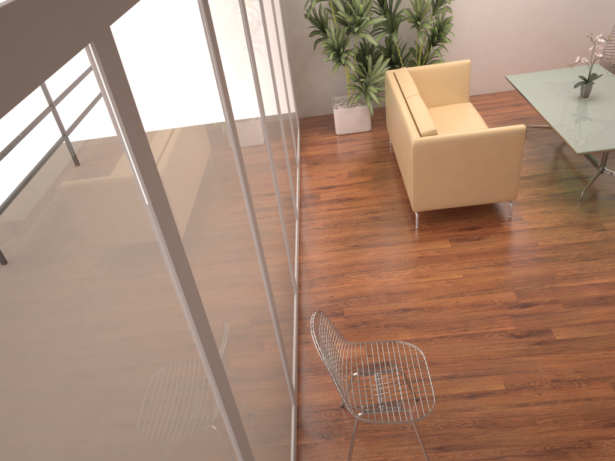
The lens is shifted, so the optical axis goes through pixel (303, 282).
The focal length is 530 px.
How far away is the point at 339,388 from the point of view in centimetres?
244

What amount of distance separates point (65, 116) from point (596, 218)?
14.7 feet

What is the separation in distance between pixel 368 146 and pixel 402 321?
2.89 meters

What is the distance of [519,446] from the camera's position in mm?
2830

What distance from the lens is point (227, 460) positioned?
151 cm

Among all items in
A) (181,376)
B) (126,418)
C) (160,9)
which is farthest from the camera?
(160,9)

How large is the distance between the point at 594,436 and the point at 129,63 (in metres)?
2.87

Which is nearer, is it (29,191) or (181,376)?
(29,191)

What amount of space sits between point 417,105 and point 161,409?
4.10 meters

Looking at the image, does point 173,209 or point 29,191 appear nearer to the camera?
point 29,191

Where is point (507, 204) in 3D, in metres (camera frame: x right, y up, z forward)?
(1.79, 0.68, 4.66)

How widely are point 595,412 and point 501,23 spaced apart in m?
4.99

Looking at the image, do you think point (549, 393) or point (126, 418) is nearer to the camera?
point (126, 418)

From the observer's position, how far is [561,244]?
4.13 m

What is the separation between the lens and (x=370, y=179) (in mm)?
5351

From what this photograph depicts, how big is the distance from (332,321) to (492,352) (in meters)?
1.09

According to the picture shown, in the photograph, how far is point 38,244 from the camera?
26.9 inches

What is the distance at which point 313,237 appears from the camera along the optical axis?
15.3 ft

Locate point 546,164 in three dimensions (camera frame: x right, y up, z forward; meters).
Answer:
(2.34, 1.14, 5.11)

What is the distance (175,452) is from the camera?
1.10 metres

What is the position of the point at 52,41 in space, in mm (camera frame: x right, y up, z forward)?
(-361, 346, 762)

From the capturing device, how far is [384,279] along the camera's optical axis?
408 cm

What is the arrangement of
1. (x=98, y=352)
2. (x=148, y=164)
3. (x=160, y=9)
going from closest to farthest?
1. (x=98, y=352)
2. (x=148, y=164)
3. (x=160, y=9)
